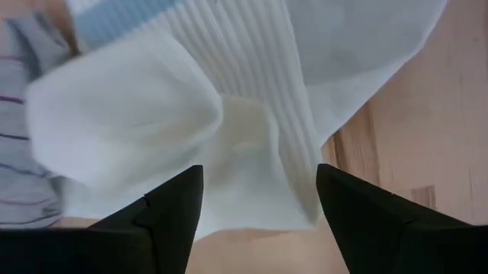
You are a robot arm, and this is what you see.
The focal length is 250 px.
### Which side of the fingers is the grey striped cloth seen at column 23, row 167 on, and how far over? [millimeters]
About 148 mm to the left, I think.

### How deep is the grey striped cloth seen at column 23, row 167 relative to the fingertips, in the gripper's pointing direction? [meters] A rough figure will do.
0.04 m from the fingertips.

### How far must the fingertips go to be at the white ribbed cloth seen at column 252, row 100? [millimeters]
Something like 45 mm.

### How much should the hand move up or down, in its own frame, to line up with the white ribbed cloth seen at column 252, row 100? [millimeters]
Go 27 mm up.

